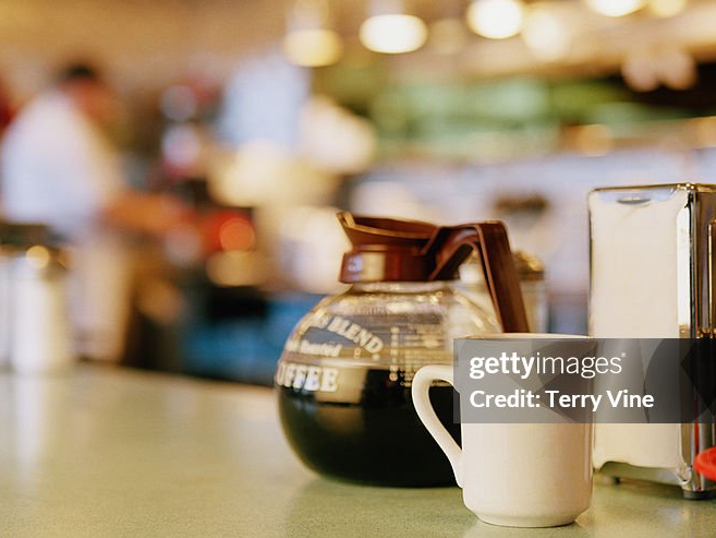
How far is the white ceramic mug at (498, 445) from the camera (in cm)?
83.5
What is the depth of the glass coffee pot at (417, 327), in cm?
102.0
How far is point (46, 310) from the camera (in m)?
2.139
